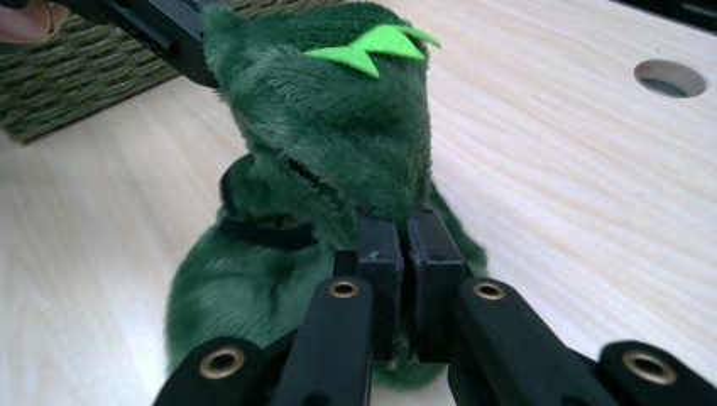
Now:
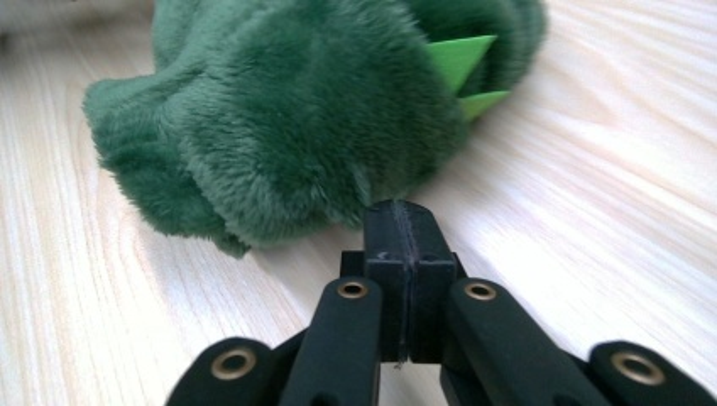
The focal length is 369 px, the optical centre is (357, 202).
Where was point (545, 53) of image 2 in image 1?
hidden
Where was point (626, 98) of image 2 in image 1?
hidden
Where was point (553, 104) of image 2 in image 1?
hidden
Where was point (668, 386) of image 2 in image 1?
on the gripper
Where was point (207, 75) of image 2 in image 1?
moved
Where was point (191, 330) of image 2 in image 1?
out of view
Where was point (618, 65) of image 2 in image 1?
hidden
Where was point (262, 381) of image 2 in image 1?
on the gripper
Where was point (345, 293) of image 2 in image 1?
on the gripper
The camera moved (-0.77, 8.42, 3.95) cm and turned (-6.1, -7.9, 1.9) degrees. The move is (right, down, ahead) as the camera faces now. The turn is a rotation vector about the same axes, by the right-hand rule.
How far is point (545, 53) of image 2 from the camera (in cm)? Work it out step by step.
Same point in image 1: hidden, so can't triangulate
Depth ≈ 15.9 cm
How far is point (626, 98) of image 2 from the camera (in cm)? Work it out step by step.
Same point in image 1: hidden, so can't triangulate
Depth ≈ 14.0 cm
